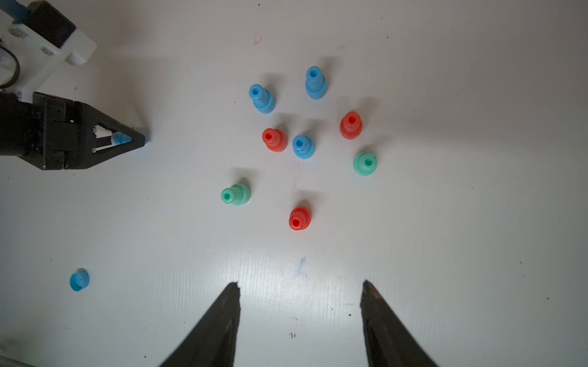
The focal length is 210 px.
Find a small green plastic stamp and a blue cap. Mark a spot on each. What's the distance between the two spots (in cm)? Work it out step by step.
Small green plastic stamp: pixel (235, 195), depth ≈ 24.9 cm
Blue cap: pixel (80, 278), depth ≈ 31.0 cm
Difference in the image plane ≈ 28.0 cm
Depth difference = 31.0 − 24.9 = 6.1 cm
Distance = √(difference in the image plane² + depth difference²) = √(28.0² + 6.1²) = 28.7 cm
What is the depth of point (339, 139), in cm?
25.8
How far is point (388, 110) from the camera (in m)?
0.249
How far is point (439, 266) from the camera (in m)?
0.239
